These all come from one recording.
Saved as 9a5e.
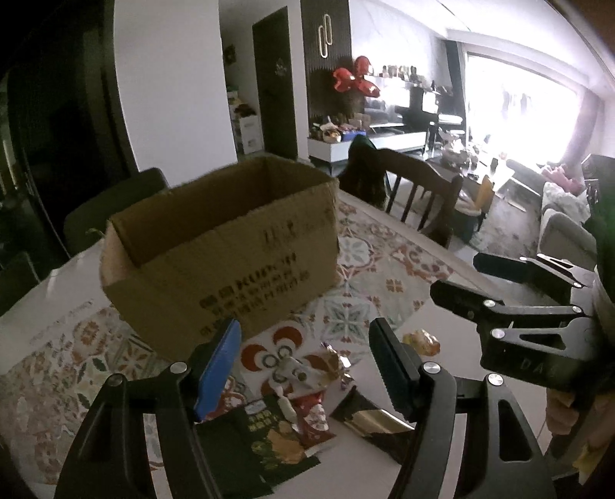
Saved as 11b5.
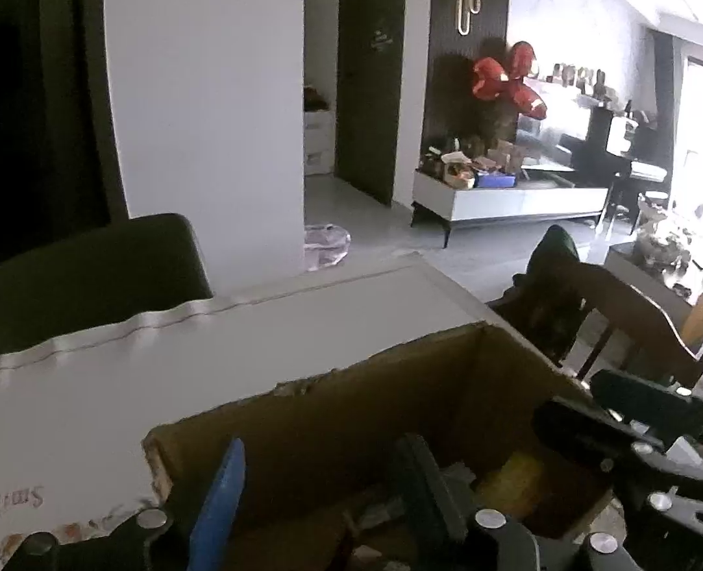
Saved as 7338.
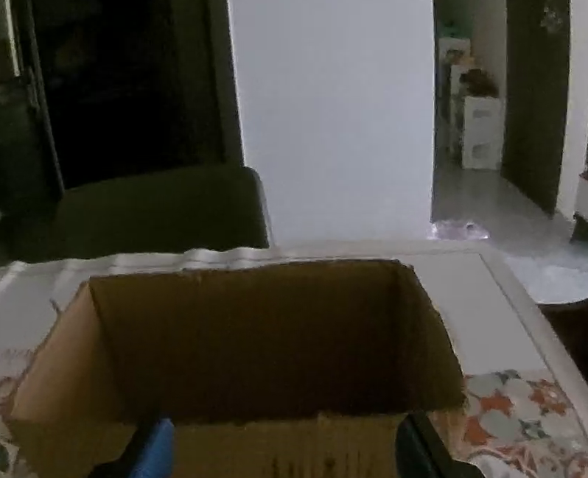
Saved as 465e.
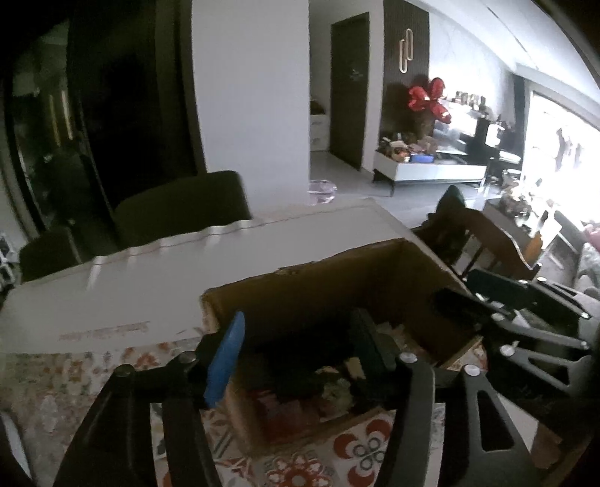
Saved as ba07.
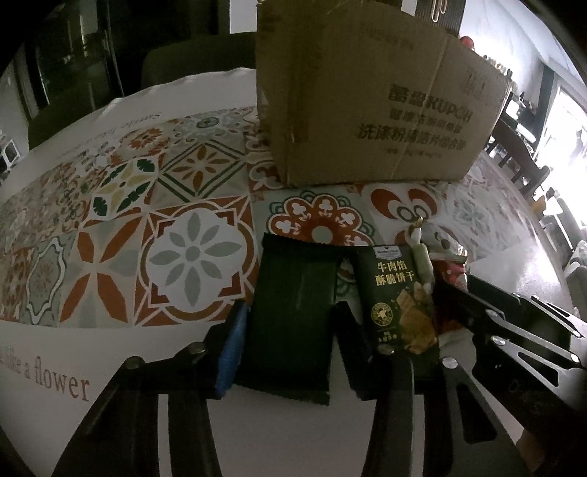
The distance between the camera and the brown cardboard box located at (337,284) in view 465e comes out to 0.254 meters.
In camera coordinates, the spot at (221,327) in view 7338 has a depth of 0.325 meters.
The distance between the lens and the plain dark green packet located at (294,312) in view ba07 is 0.119 meters.
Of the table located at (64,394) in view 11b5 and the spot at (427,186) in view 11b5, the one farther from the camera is the spot at (427,186) in view 11b5.
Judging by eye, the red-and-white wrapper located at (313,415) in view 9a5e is 0.181 meters from the camera.
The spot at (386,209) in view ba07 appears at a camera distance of 0.177 meters.
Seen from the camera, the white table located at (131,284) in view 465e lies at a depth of 0.396 meters.
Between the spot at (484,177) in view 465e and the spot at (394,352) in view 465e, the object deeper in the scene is the spot at (484,177) in view 465e.
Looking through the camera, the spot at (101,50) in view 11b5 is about 0.812 meters away.
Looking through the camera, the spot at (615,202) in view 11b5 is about 3.197 meters away.
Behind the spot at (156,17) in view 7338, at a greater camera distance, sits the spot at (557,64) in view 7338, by 0.928 meters.
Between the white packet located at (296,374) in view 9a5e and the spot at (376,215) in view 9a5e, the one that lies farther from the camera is the spot at (376,215) in view 9a5e.
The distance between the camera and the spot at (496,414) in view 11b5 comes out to 0.278 meters.
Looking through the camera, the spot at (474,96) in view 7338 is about 3.330 meters away.
